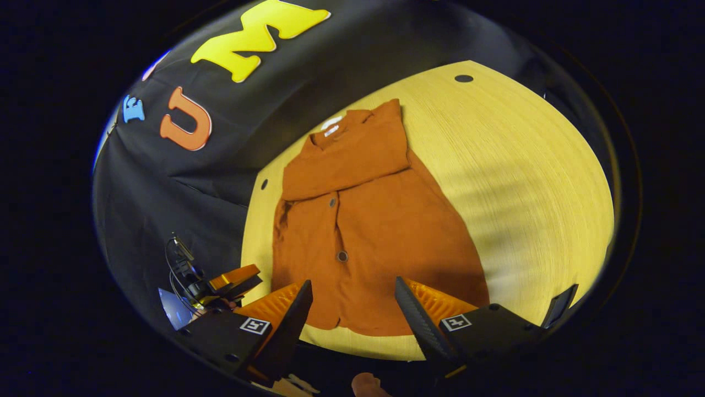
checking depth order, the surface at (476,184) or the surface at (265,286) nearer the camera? The nearer one is the surface at (476,184).
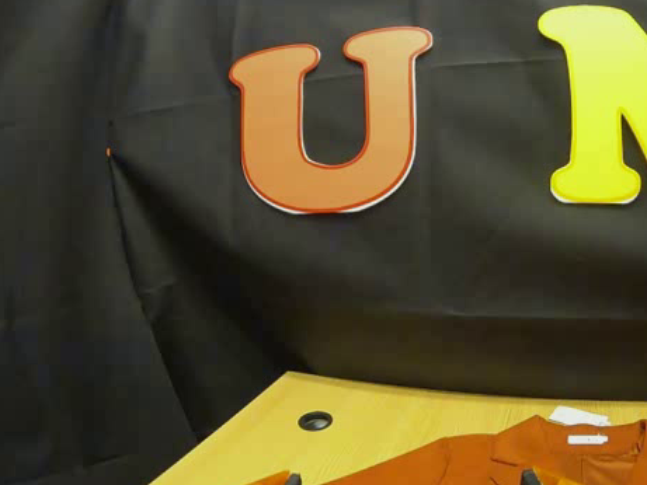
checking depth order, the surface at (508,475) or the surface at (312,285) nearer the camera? The nearer one is the surface at (508,475).
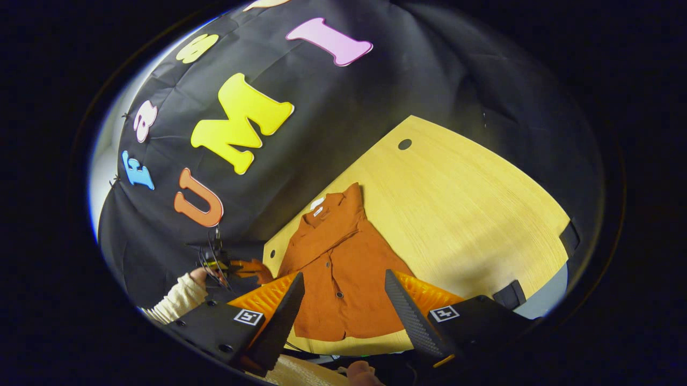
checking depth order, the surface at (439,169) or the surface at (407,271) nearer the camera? The nearer one is the surface at (407,271).
